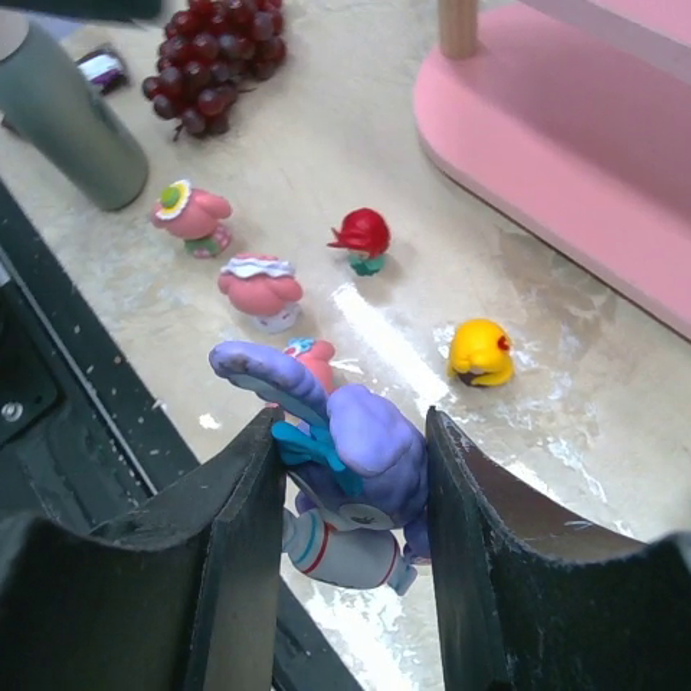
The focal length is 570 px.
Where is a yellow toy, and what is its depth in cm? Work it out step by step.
Location: (481, 346)
Opposite edges: (449, 353), (510, 353)
Size in pixels = 510 - 449 = 61 px
Physical size ≈ 3.5 cm
Depth = focal length * physical size / size in pixels = 570 * 3.5 / 61 = 32.7 cm
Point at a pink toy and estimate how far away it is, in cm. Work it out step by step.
Location: (259, 284)
Opposite edges: (234, 257), (296, 319)
Size in pixels = sqrt((296 - 234)^2 + (319 - 257)^2) = 88 px
Physical size ≈ 6.2 cm
Depth = focal length * physical size / size in pixels = 570 * 6.2 / 88 = 40.2 cm
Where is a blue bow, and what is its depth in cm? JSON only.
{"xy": [298, 449], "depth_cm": 12.8}
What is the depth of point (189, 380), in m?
0.411
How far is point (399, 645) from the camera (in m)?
0.328
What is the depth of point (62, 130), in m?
0.398
